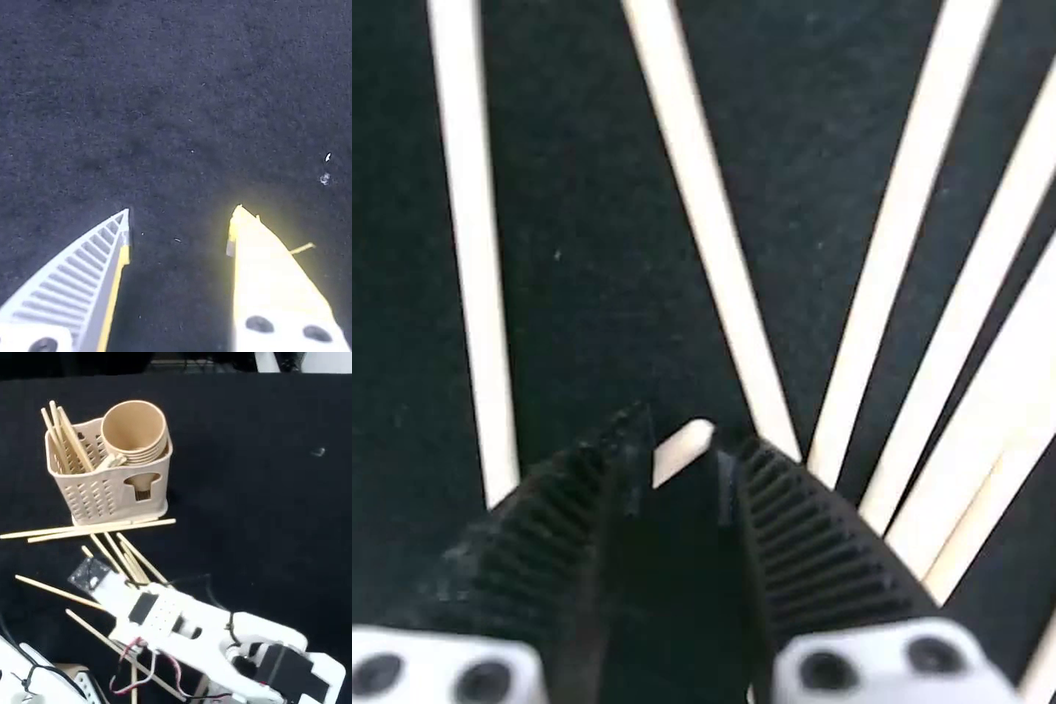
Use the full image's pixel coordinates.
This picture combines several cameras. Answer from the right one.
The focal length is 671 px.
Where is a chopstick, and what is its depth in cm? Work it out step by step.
Position in the image: (684, 447)
Edge pixels: (652, 471), (713, 424)
Size in pixels = sqrt((713 - 652)**2 + (471 - 424)**2) = 77 px
Real size ~ 1.5 cm
Distance from the camera = focal length * real size / size in pixels = 671 * 1.5 / 77 = 13.1 cm
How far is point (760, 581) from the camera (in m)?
0.09
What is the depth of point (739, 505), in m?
0.11
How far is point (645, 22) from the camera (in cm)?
9.6
